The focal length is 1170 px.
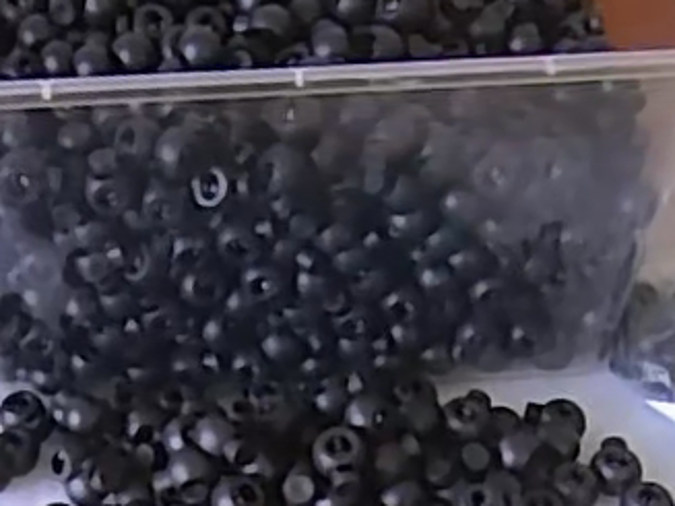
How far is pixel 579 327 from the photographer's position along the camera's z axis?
1.505 feet

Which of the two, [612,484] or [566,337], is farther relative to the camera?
[566,337]

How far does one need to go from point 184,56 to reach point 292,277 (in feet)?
0.284

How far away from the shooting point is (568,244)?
42.5 cm

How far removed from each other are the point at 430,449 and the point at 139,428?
0.106 metres

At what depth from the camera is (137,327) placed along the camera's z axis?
0.434 meters

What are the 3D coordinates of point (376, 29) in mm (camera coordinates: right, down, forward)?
(14, -80, 432)

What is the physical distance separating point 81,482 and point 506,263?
171 mm

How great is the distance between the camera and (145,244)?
0.409m

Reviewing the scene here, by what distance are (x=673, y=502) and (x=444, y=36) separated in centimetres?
19.3

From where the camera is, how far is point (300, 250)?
41.7 cm

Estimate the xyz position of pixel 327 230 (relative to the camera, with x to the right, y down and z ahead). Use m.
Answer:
(-0.004, -0.008, 0.411)

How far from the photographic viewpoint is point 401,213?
41.2 cm

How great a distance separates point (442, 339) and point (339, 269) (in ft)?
0.191

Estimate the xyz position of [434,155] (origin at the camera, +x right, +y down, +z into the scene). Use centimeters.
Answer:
(3.2, -3.2, 40.1)

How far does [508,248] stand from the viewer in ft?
1.395

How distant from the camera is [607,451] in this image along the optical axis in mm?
423

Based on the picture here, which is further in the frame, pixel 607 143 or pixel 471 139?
pixel 607 143

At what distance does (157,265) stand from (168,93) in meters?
0.077

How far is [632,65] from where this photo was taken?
1.222 feet
